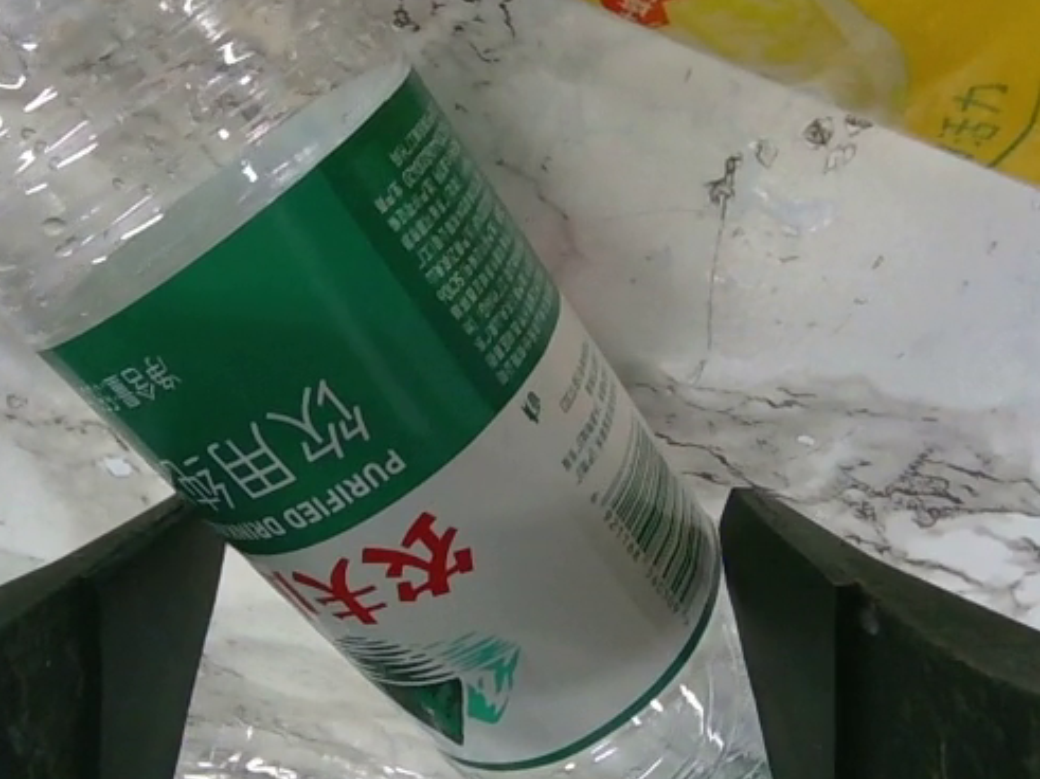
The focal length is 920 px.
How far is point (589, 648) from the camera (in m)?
0.127
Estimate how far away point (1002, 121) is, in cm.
9.6
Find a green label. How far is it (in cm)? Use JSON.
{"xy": [312, 367], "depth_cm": 10.2}
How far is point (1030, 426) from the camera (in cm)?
18.5
